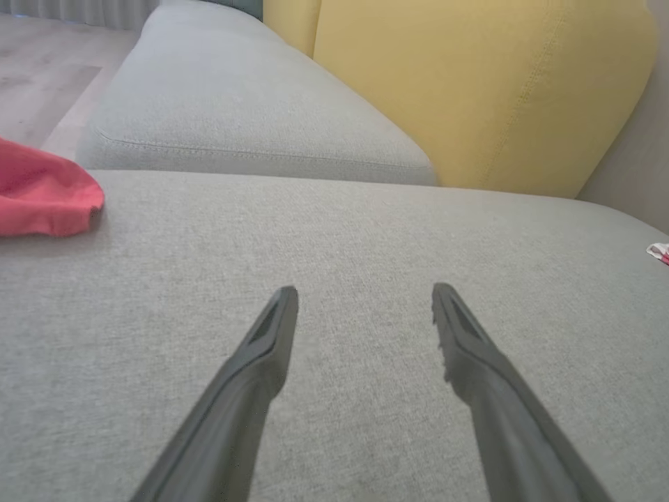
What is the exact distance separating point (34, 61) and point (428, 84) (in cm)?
203.6

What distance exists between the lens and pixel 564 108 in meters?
0.536

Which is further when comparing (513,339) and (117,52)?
(117,52)

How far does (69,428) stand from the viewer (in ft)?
0.405

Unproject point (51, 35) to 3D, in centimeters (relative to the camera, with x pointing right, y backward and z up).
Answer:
(-178.5, -223.9, 136.1)

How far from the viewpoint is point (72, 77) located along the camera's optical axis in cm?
164.3

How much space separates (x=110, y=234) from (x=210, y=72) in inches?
21.51

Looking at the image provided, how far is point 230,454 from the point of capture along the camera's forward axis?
0.199 ft

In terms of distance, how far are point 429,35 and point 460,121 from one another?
229mm

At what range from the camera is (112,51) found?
2.192m

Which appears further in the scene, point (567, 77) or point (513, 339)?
point (567, 77)

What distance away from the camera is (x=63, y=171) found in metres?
0.241

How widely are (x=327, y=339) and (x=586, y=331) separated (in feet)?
0.599

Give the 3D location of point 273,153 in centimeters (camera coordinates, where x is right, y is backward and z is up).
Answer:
(-8.6, -50.1, 13.9)

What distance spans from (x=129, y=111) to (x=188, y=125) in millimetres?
84

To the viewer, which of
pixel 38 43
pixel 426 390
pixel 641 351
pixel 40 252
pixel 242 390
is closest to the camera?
pixel 242 390

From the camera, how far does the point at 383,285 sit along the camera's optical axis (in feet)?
0.707

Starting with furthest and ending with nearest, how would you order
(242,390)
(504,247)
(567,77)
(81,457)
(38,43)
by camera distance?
1. (38,43)
2. (567,77)
3. (504,247)
4. (81,457)
5. (242,390)

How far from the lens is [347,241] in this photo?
0.252m

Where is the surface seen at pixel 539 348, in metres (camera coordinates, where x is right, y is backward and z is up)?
(0.126, -0.196, -0.060)

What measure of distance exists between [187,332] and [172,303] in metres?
0.021

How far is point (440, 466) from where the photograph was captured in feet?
0.437

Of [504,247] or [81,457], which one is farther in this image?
[504,247]
